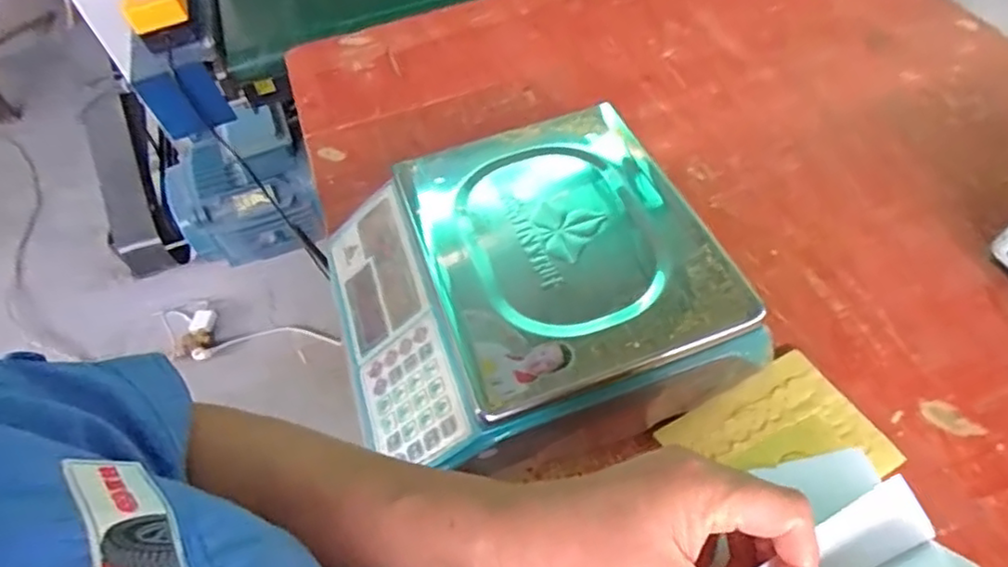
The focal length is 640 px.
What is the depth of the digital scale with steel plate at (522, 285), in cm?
55.8
